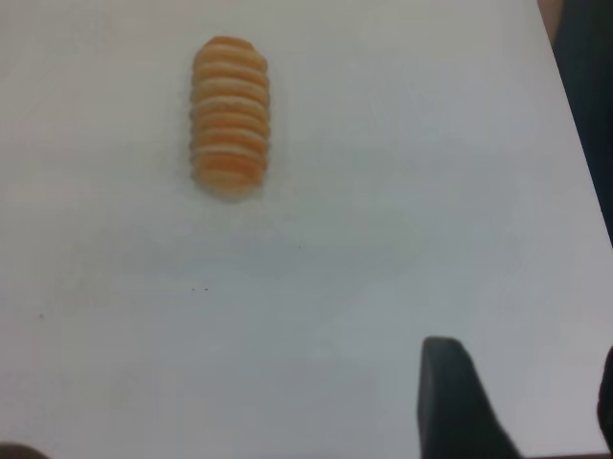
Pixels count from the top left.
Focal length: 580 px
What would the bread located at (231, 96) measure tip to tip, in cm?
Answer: Taking its longest dimension, the bread located at (231, 96) measures about 14.5 cm.
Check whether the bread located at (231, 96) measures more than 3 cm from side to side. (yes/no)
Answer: Yes.
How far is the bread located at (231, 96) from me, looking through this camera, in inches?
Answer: Seen from the camera, the bread located at (231, 96) lies at a depth of 19.1 in.
